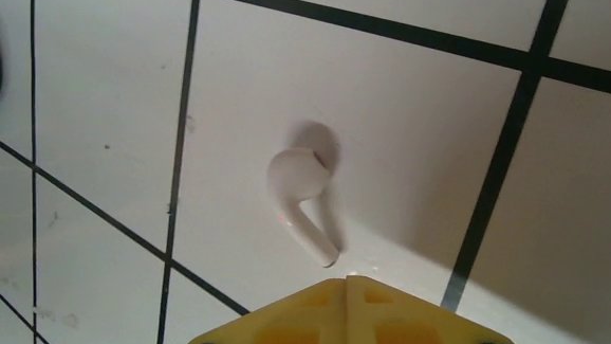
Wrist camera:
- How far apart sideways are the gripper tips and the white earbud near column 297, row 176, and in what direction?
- Left by 13 millimeters
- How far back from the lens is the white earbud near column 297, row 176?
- 109 millimeters
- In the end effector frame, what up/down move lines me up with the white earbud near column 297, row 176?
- Up by 17 millimeters
